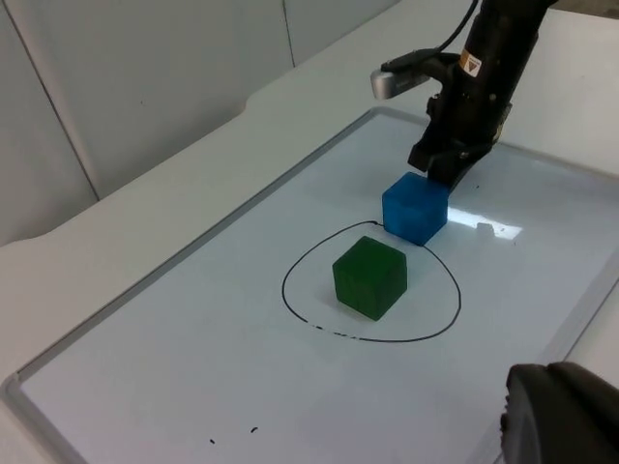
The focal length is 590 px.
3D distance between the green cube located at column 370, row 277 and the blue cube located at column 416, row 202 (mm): 120
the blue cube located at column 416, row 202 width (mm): 74
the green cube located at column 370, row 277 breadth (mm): 65
